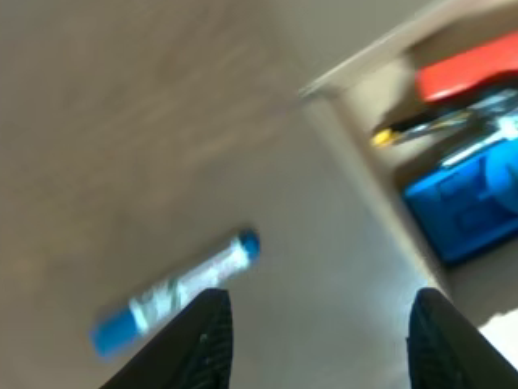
Depth-wise, along the approach, the blue marker at (152, 307) lies in front of the fingers by 19.6 cm.
Relative to my fingers, the blue marker at (152, 307) is on my left.
